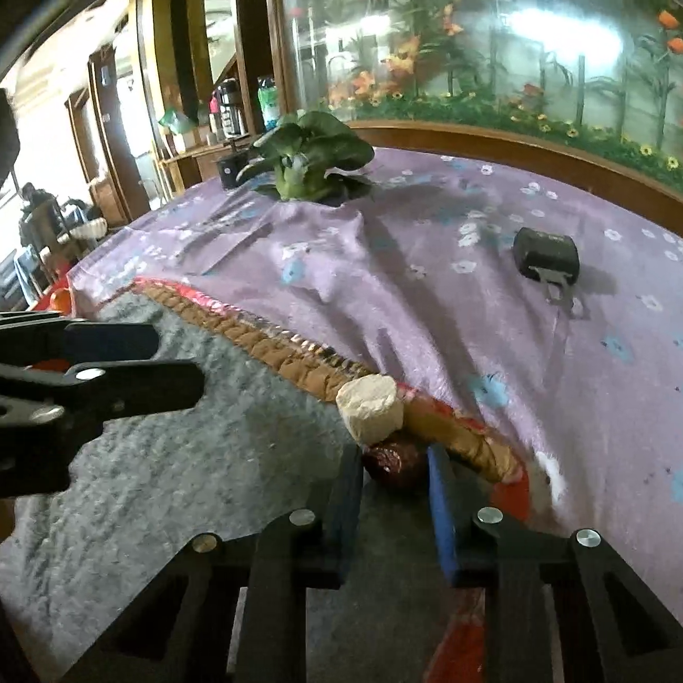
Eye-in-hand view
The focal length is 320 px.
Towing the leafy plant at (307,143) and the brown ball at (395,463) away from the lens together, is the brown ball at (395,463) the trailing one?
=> yes
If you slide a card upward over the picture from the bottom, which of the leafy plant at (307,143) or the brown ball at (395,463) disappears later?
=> the leafy plant
